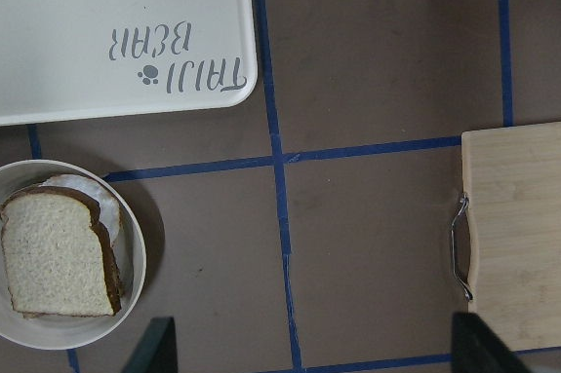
1. Advance the TCP 10 centimetres along its approach direction: would it remain short of the bread at (59, 258)? True or false?
True
2. Where does the bread at (59, 258) sit laterally compared with the fingertips? In cm, please. Round it. Write numbers in words.
Left twenty-two centimetres
